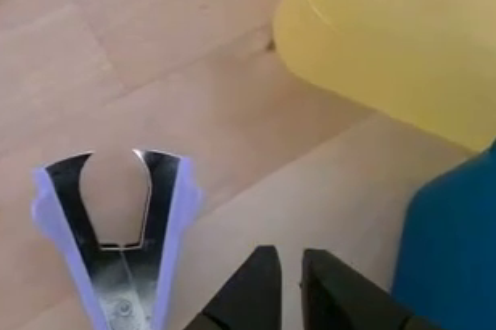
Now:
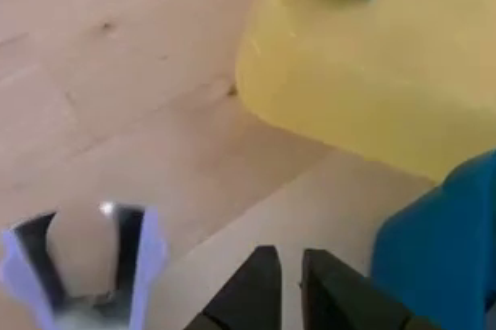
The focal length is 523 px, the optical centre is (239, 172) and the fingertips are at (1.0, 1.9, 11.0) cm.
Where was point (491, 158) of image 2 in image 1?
out of view
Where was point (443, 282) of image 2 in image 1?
[487, 248]
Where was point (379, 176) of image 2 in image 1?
[416, 141]
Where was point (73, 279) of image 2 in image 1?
[104, 225]
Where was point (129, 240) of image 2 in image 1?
[161, 190]
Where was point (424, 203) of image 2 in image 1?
[466, 169]
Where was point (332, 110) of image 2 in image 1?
[373, 71]
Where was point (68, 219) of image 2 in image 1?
[102, 163]
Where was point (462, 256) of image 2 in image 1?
out of view
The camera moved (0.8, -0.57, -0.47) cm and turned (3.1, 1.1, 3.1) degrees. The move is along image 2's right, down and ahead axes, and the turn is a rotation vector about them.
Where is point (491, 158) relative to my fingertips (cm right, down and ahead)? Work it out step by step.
Same point in image 1: out of view, so can't triangulate
Estimated depth ≈ 13.8 cm
Right of the camera = (x - centre x) · depth / focal length = (491 - 239) · 13.8 / 523 = 6.6 cm
Down from the camera = (y - centre y) · depth / focal length = (158 - 172) · 13.8 / 523 = -0.4 cm
Offset = (right, down, depth) - fingertips = (6.6, -0.4, 13.8) - (1.0, 1.9, 11.0) = (5.6, -2.3, 2.8) cm
Would closing now pinch that exact spot? no
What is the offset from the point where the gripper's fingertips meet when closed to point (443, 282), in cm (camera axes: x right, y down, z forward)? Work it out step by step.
Same point in image 1: (487, 248)
Lens distortion: small
Corrected for the turn = (487, 248) rotated by (-3.1, -1.1, -3.1) degrees = (481, 263)
Disparity in x = 481 - 443 = 38 px
Pixels from centre = 481 - 239 = 242 px
Depth = (focal length · move right - pixels from centre · move ahead) / disparity = (523 · 0.8 - 242 · (-0.47)) / 38 = (418.4 - (-113.74)) / 38 = 532.14 / 38 = 14.0 cm
Right of the camera = (x - centre x) · depth / focal length = (443 - 239) · 14.0 / 523 = 5.5 cm
Down from the camera = (y - centre y) · depth / focal length = (282 - 172) · 14.0 / 523 = 2.9 cm
Offset = (right, down, depth) - fingertips = (5.5, 2.9, 14.0) - (1.0, 1.9, 11.0) = (4.5, 1.0, 3.0) cm
Would closing now pinch that exact spot? no
